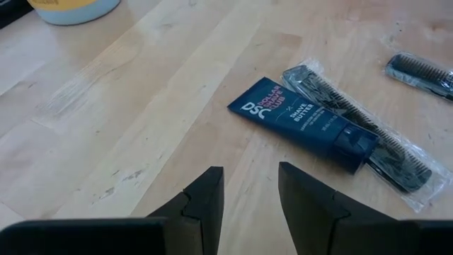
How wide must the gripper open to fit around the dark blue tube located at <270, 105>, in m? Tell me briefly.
Somewhere near 0.030 metres.
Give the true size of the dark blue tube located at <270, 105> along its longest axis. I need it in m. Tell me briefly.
I'd guess 0.101 metres.
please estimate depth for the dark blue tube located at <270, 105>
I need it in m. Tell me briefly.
The camera is 0.174 metres from the dark blue tube located at <270, 105>.
